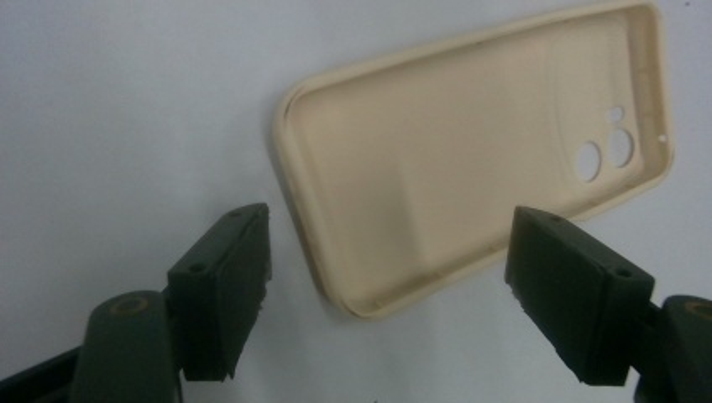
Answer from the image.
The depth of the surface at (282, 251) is 12 cm.
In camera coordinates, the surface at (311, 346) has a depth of 13 cm.
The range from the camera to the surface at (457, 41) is 13 cm.
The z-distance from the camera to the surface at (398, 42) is 13 cm.
